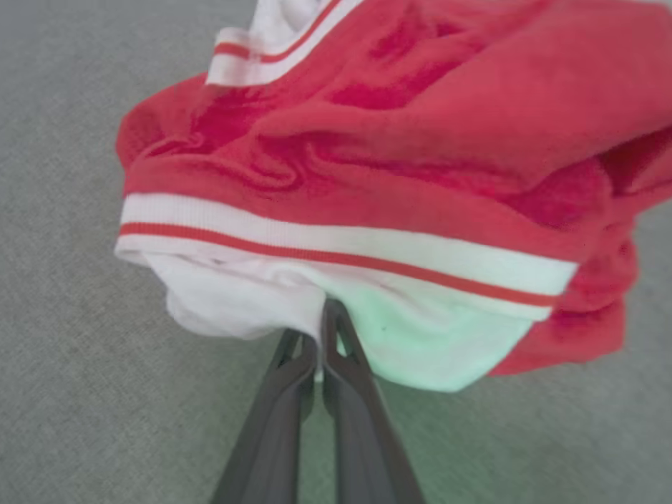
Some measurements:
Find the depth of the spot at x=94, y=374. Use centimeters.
13.3 cm.
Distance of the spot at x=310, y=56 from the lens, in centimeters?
12.0 cm.
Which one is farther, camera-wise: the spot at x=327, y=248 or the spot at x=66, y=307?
The spot at x=66, y=307.
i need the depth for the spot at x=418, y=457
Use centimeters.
13.1 cm.
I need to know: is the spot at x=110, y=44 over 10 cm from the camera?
Yep.
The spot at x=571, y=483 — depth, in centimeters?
13.2 cm.
